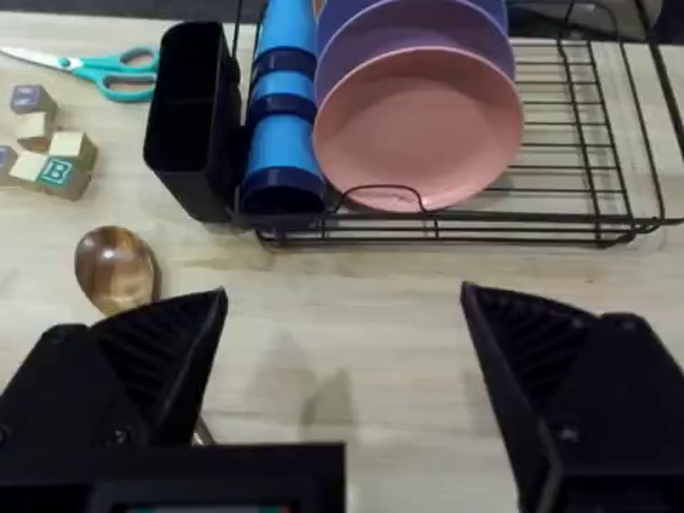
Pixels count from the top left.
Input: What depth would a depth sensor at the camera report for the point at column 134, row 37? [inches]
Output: 24.5 inches
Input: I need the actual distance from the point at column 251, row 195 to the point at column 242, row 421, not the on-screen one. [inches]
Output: 7.8 inches
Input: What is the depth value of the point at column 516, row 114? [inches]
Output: 16.7 inches
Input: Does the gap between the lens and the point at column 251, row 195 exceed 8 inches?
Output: yes
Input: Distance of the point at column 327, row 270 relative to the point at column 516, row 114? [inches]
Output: 8.7 inches
